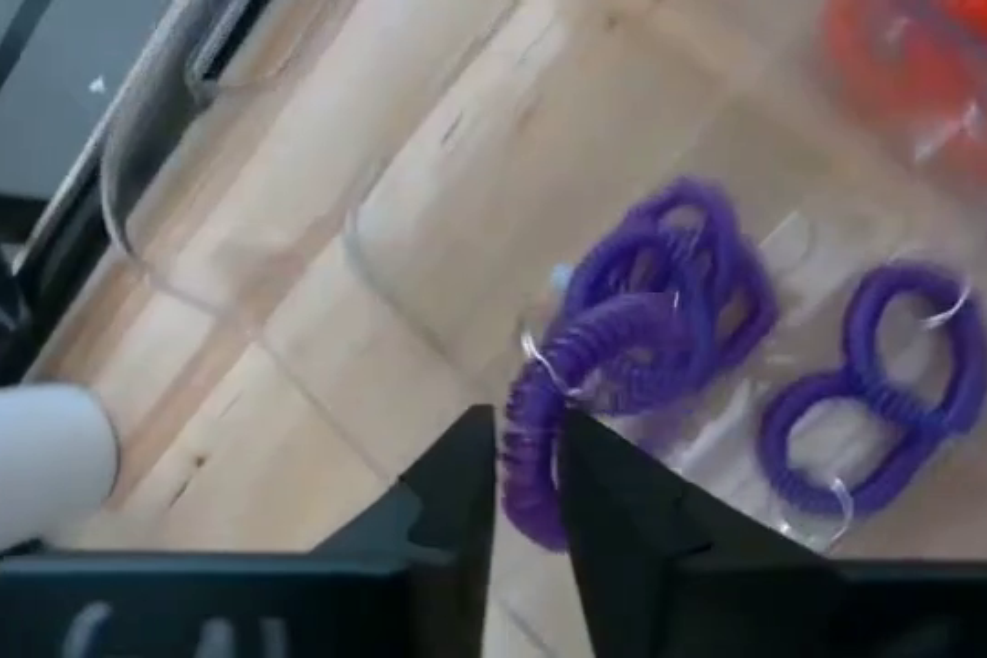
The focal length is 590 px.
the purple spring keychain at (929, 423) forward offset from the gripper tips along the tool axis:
0.070 meters
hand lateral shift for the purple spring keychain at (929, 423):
Right 0.132 meters
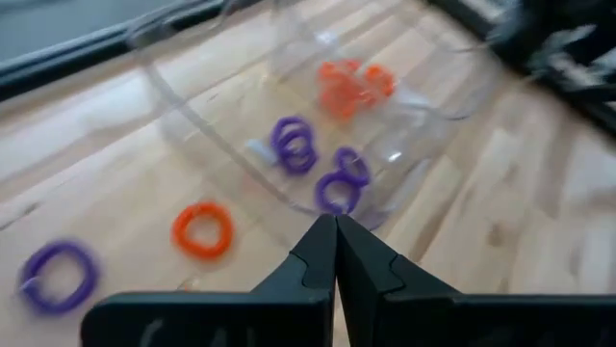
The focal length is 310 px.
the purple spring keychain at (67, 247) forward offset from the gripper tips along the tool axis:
0.126 meters
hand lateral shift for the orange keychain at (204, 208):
Left 0.116 meters
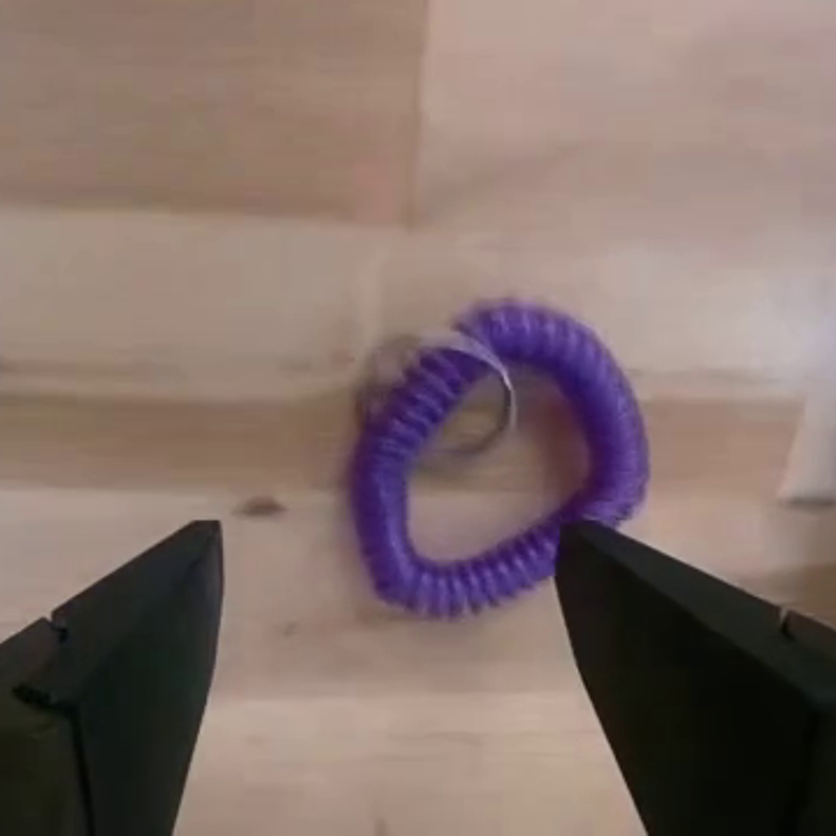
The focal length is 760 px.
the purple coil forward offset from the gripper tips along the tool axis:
0.026 meters
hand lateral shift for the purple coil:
Right 0.022 meters
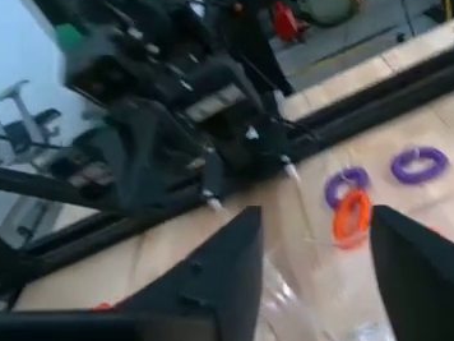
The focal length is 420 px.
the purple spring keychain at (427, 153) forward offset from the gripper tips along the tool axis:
0.319 meters
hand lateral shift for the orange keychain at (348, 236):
Right 0.053 meters
